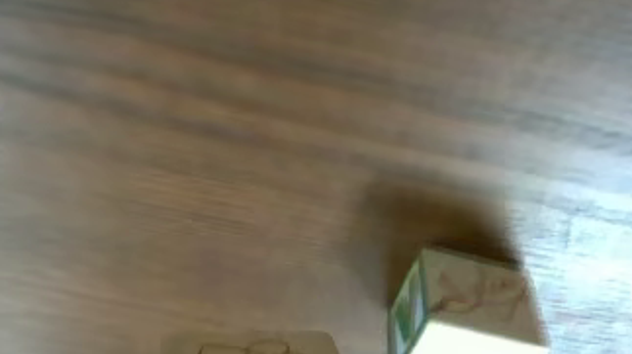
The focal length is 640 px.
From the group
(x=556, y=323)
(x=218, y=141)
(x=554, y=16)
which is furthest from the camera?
(x=556, y=323)

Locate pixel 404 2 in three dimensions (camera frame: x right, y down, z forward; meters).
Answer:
(0.019, -0.039, 0.146)

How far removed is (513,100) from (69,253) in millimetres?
135

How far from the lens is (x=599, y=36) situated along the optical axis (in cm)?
14.9

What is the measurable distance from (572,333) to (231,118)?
0.121 m

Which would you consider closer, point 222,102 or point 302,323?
point 222,102

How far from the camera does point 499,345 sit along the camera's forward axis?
0.525ft

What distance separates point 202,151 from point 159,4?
4.0cm

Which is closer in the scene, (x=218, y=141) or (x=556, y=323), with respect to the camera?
(x=218, y=141)

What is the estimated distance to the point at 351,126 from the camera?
163mm

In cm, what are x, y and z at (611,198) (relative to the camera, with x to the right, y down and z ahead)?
(7.5, 0.6, 17.1)

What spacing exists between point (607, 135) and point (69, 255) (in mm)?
155

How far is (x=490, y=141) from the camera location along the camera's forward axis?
0.538 ft

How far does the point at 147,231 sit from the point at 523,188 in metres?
0.105

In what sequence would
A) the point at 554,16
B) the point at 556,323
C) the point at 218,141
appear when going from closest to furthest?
the point at 554,16
the point at 218,141
the point at 556,323

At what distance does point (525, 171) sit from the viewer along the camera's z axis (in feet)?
0.551

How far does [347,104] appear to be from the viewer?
0.526 ft

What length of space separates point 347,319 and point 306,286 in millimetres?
18

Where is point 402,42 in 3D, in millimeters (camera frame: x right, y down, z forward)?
(19, -31, 151)

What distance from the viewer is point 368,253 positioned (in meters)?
0.185

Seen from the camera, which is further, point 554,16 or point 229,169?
point 229,169

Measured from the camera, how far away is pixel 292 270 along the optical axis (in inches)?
7.49

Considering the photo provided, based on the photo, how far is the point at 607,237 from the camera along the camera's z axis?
0.582ft
